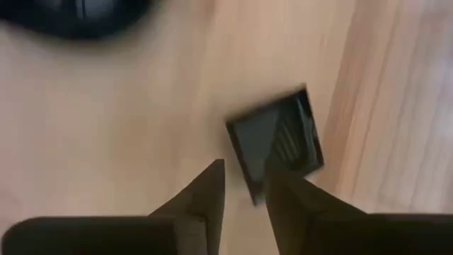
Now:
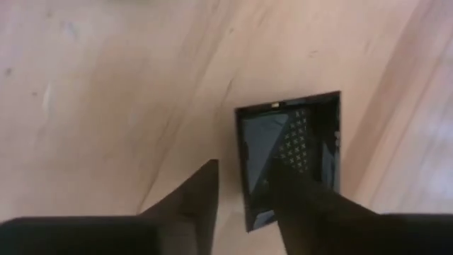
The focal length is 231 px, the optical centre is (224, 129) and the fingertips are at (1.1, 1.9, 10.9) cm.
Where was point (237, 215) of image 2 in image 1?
[244, 199]
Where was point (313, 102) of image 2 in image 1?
[282, 99]
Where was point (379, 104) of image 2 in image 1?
[345, 85]
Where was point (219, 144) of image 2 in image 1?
[219, 145]
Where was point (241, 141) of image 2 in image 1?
[236, 143]
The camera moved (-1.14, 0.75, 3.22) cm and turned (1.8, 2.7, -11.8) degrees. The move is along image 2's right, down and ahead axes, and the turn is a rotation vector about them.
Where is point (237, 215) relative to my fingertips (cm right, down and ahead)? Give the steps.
Match in image 1: (244, 199)
Lens distortion: small
With the camera's turn undone = (244, 199) rotated by (-1.8, -2.7, 11.8) degrees = (218, 208)
Shift in x = 218 - 237 = -19 px
Pixels from centre = 218 - 224 = -6 px
Depth = (focal length * move right - pixels from centre * move ahead) / shift = (231 * (-1.14) - (-6) * 3.22) / (-19) = (-263.34 - (-19.32)) / (-19) = -244.02 / (-19) = 12.8 cm
Right of the camera = (x - centre x) * depth / focal length = (237 - 224) * 12.8 / 231 = 0.7 cm
Down from the camera = (y - centre y) * depth / focal length = (215 - 129) * 12.8 / 231 = 4.8 cm
Offset = (right, down, depth) - fingertips = (0.7, 4.8, 12.8) - (1.1, 1.9, 10.9) = (-0.4, 2.9, 1.9) cm
Between the fingers? no
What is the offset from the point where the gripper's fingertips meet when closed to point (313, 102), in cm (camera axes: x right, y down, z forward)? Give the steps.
Match in image 1: (282, 99)
Lens distortion: small
With the camera's turn undone = (282, 99) rotated by (-1.8, -2.7, 11.8) degrees = (275, 118)
Shift in x = 275 - 313 = -38 px
Pixels from centre = 275 - 224 = 51 px
Depth = (focal length * move right - pixels from centre * move ahead) / shift = (231 * (-1.14) - 51 * 3.22) / (-38) = (-263.34 - 164.22) / (-38) = -427.56 / (-38) = 11.3 cm
Right of the camera = (x - centre x) * depth / focal length = (313 - 224) * 11.3 / 231 = 4.4 cm
Down from the camera = (y - centre y) * depth / focal length = (102 - 129) * 11.3 / 231 = -1.3 cm
Offset = (right, down, depth) - fingertips = (4.4, -1.3, 11.3) - (1.1, 1.9, 10.9) = (3.3, -3.2, 0.4) cm
Between the fingers? no
